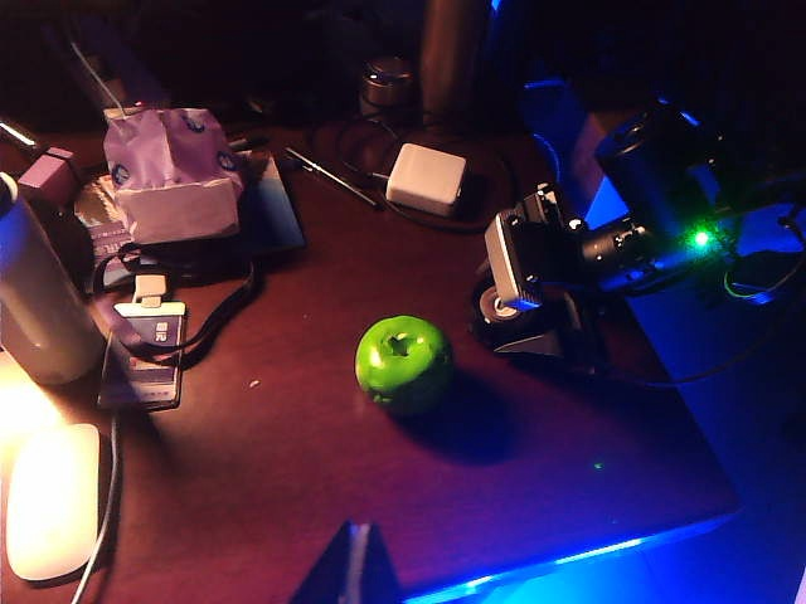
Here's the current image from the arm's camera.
(1) For the mouse at x=52, y=512, what's the left/right correction for the gripper? Give it in m. A rough figure will do.
Solution: Estimate: 0.25 meters left.
(2) Estimate how much forward motion is left before the fingertips draw even with the green apple at x=404, y=355. Give it in m. A rough figure will do.
Solution: That'd be 0.31 meters.
(3) How far does the arm still need to advance before the fingertips are even with the mouse at x=52, y=512? Give it in m. A rough figure will do.
Solution: 0.22 meters along the approach axis.
